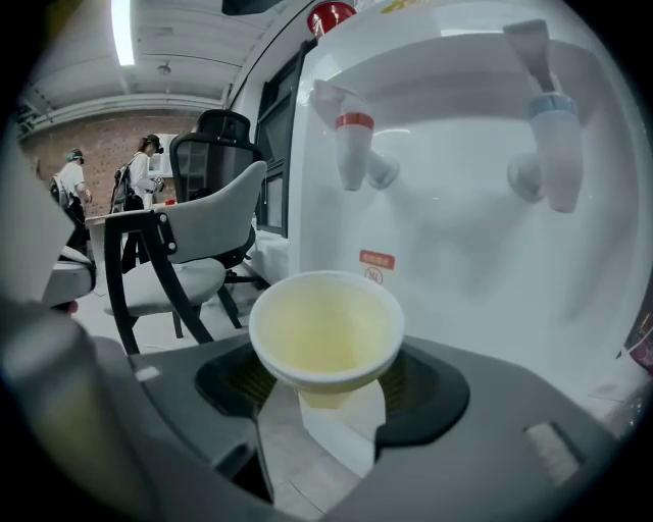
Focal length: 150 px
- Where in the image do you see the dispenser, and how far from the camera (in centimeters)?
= <459, 244>, 9.0 centimeters
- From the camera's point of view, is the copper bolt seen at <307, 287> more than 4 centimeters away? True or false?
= copper bolt not found
